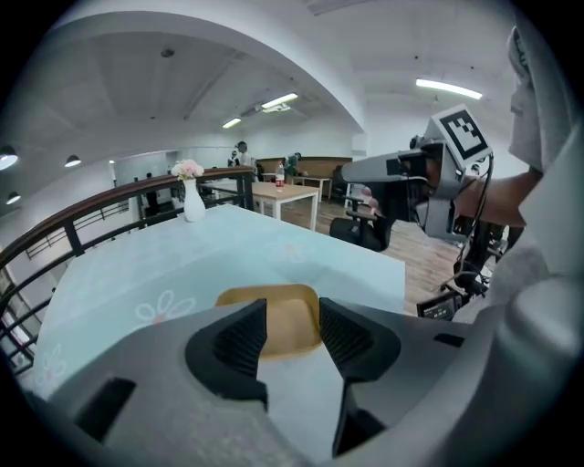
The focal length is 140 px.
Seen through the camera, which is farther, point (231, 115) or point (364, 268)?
point (231, 115)

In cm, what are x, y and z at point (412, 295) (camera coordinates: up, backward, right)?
(-61.8, -103.6, 121.7)

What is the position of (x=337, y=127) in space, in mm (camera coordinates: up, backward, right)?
(3230, -3475, 1418)

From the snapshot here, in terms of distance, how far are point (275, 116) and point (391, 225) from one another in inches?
229.30

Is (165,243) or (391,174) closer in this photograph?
(391,174)

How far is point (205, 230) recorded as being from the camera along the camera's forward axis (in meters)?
0.518

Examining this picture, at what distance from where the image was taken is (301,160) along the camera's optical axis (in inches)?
180.37

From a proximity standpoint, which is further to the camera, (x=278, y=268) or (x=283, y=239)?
(x=283, y=239)

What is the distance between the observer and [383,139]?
111.65 inches

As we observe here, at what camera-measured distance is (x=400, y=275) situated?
30.7 centimetres

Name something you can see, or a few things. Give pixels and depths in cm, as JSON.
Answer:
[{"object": "container", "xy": [275, 315], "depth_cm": 21.3}, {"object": "white vase", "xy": [193, 203], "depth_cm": 56.2}]

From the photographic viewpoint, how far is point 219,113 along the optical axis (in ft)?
12.951

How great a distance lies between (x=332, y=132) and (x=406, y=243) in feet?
12.305

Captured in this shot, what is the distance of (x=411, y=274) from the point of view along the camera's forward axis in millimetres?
1294

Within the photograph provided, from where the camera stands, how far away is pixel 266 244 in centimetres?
43.6

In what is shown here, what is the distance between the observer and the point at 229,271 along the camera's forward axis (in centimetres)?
32.0

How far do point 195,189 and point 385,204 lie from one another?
2.358 ft

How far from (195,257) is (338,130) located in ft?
15.714
